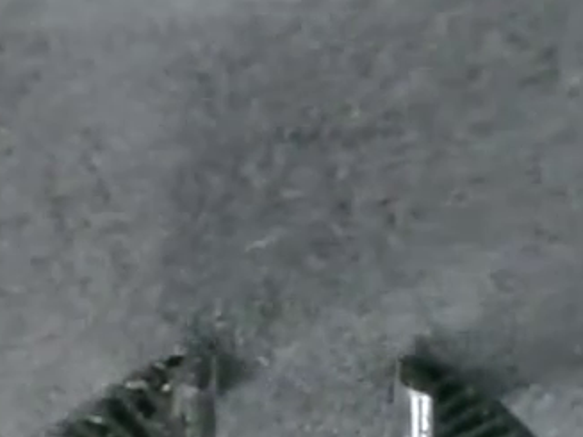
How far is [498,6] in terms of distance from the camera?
110mm

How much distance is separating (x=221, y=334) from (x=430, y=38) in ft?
0.200

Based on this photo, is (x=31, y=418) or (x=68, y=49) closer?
(x=68, y=49)

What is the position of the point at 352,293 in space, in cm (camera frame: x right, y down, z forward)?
(1.0, 1.2, 13.4)

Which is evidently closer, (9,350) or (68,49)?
(68,49)

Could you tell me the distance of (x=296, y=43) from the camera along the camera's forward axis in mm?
114

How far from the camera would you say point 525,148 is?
0.119 m

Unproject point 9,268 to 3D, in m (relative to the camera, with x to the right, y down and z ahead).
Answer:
(-0.048, 0.008, 0.136)

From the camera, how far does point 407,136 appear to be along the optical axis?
0.392 feet

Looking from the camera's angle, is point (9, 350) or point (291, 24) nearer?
point (291, 24)

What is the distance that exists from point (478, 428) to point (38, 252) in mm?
76

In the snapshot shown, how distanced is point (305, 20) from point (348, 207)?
3.0 centimetres

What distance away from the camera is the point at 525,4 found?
10.9 cm

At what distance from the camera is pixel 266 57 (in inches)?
4.54

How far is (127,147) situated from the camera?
0.124 m

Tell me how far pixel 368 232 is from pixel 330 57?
0.029 meters

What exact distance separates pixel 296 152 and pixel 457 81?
0.99 inches

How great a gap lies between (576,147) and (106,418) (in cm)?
7.7

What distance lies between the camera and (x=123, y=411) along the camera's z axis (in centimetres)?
11.2

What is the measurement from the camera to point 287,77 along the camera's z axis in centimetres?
11.7

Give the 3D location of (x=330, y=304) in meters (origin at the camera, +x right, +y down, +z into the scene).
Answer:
(0.007, 0.014, 0.135)
